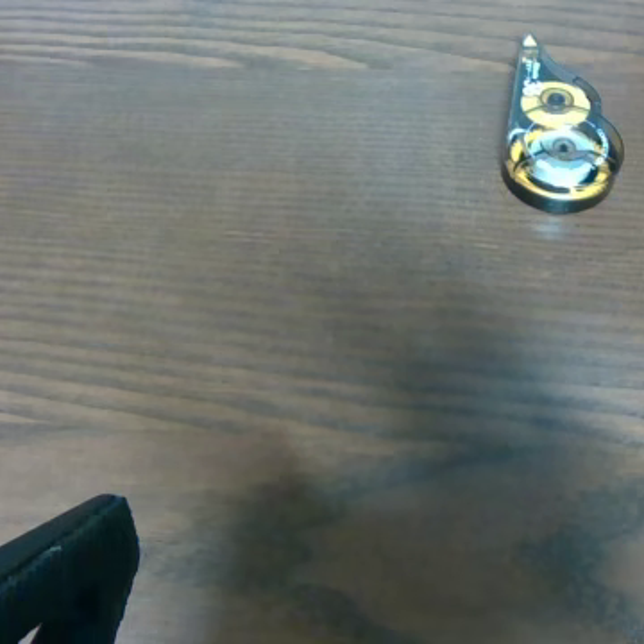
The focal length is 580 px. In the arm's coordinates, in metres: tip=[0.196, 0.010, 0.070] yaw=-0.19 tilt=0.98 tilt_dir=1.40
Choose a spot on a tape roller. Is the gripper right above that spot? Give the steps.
Tape roller: at (559, 147)
Where the gripper would land: (400, 583)
Offset right in the picture ~ 0.062 m
Offset up in the picture ~ 0.156 m
Picture right, in the arm's axes = (cos(yaw), sin(yaw)) = (cos(-0.19), sin(-0.19)) = (0.982, -0.189)
Picture up, in the arm's axes = (-sin(yaw), cos(yaw)) = (0.189, 0.982)
Move = offset right * picture right + offset up * picture up = 0.062 * (0.982, -0.189) + 0.156 * (0.189, 0.982) = (0.090, 0.141) m
Target = tip + move = (0.196, 0.010) + (0.090, 0.141) = (0.286, 0.151) m
Distance to move = sqrt(0.090**2 + 0.141**2) = 0.167 m
Lined up (within 0.02 m)? 0.167 >= 0.02, so no
